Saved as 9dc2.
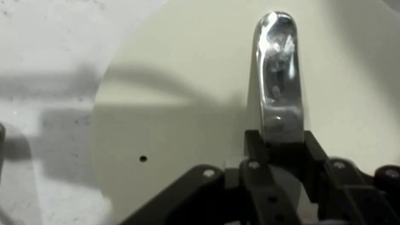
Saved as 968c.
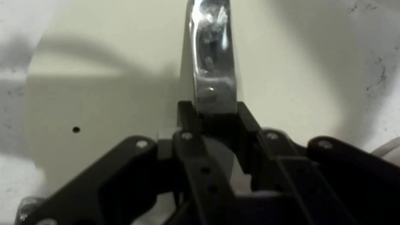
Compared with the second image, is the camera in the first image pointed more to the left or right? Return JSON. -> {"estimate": "left"}
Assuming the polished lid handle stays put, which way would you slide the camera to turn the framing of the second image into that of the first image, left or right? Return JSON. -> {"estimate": "left"}
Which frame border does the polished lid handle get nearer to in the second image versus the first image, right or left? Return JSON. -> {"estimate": "left"}
